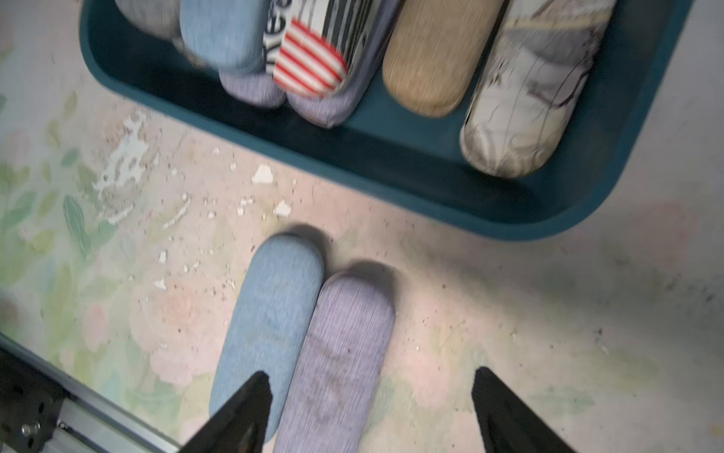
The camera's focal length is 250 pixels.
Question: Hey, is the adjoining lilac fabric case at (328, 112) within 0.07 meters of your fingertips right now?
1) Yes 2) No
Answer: 2

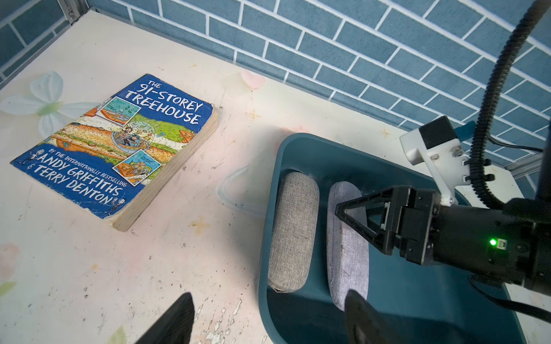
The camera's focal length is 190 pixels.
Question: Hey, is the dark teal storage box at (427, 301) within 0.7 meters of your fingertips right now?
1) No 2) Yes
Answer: 2

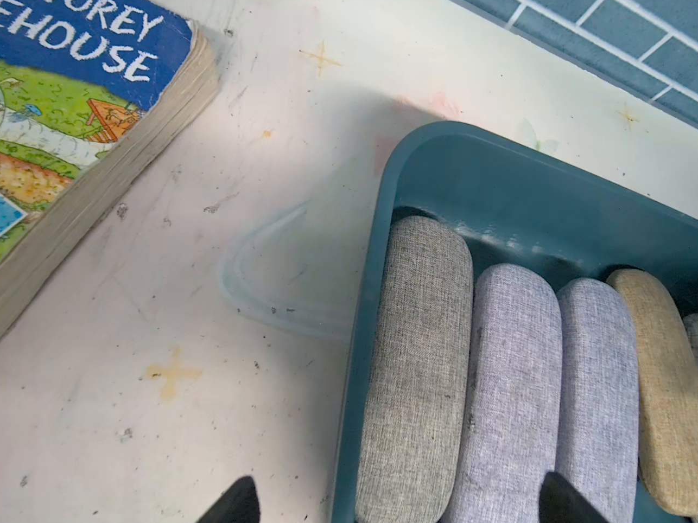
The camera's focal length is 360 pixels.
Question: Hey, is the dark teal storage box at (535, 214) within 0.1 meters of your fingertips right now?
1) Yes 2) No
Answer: 2

